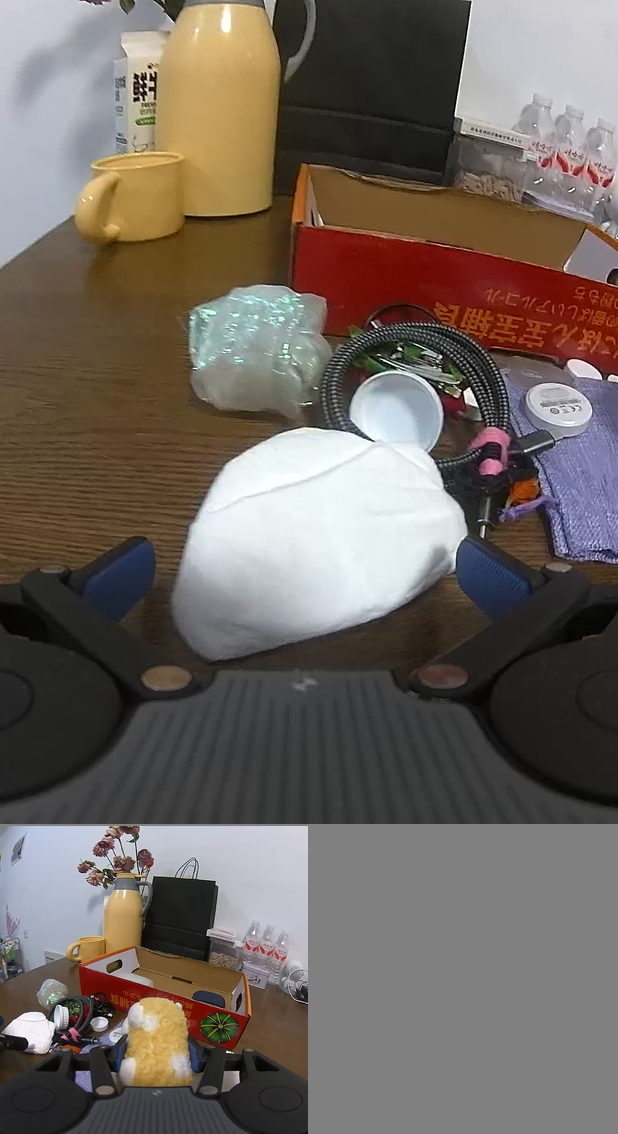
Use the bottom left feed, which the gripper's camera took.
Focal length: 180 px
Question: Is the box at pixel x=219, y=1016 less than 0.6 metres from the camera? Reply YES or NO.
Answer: YES.

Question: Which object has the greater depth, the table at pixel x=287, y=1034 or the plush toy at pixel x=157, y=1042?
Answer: The more distant is the table.

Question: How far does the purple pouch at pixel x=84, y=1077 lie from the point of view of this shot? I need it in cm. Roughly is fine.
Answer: It's roughly 18 centimetres from the lens.

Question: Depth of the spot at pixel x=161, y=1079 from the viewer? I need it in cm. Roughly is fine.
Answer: Roughly 8 centimetres from the viewpoint.

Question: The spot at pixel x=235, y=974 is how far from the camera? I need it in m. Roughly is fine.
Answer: 0.43 metres from the camera.

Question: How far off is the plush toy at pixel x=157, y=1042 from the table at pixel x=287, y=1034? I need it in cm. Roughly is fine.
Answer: Roughly 37 centimetres.

